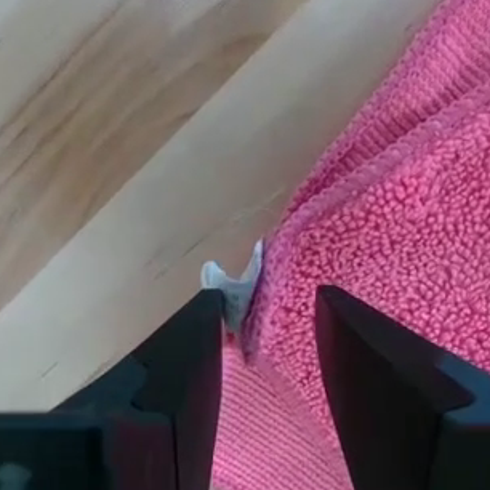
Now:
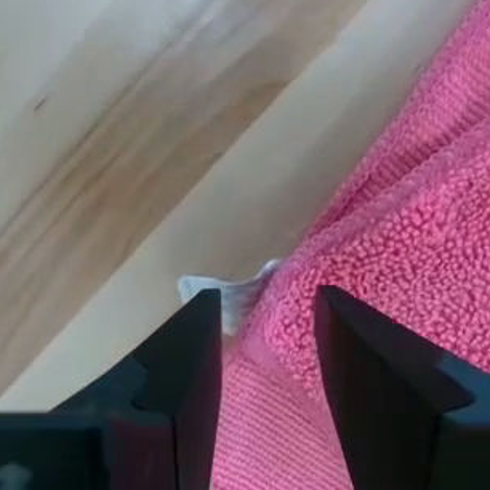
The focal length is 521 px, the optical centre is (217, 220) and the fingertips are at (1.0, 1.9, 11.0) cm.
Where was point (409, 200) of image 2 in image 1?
[393, 172]
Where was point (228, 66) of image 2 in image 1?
[205, 12]
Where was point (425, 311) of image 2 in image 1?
[400, 287]
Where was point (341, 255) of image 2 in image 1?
[320, 229]
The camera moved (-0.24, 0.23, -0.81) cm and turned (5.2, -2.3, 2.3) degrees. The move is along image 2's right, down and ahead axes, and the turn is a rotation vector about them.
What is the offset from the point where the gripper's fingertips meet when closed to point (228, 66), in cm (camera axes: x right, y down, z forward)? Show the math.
Match in image 1: (205, 12)
Lens distortion: small
Without the rotation = (205, 12) rotated by (-5.2, 2.3, -2.3) degrees = (219, 65)
Disparity in x = 219 − 228 = -9 px, too small to triangulate
Depth by eye ≈ 12.2 cm
Right of the camera = (x − centre x) × depth ÷ focal length = (228 − 217) × 12.2 ÷ 521 = 0.3 cm
Down from the camera = (y − centre y) × depth ÷ focal length = (66 − 220) × 12.2 ÷ 521 = -3.6 cm
Offset = (right, down, depth) − fingertips = (0.3, -3.6, 12.2) − (1.0, 1.9, 11.0) = (-0.7, -5.5, 1.2) cm
Would the fingertips close on that exact spot? no
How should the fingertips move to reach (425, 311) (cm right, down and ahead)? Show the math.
Match in image 1: (400, 287)
Lens distortion: small
Without the rotation = (400, 287) rotated by (-5.2, 2.3, -2.3) degrees = (431, 329)
Disparity in y = 329 − 311 = 18 px
Pixels from centre = 329 − 220 = 109 px
Depth = (focal length × move down − pixels from centre × move ahead) ÷ disparity = (521 × 0.23 − 109 × (-0.81)) ÷ 18 = (119.83 − (-88.29)) ÷ 18 = 208.12 ÷ 18 = 11.6 cm
Right of the camera = (x − centre x) × depth ÷ focal length = (425 − 217) × 11.6 ÷ 521 = 4.6 cm
Down from the camera = (y − centre y) × depth ÷ focal length = (311 − 220) × 11.6 ÷ 521 = 2.0 cm
Offset = (right, down, depth) − fingertips = (4.6, 2.0, 11.6) − (1.0, 1.9, 11.0) = (3.6, 0.1, 0.6) cm
Would the fingertips close on that exact spot? maybe
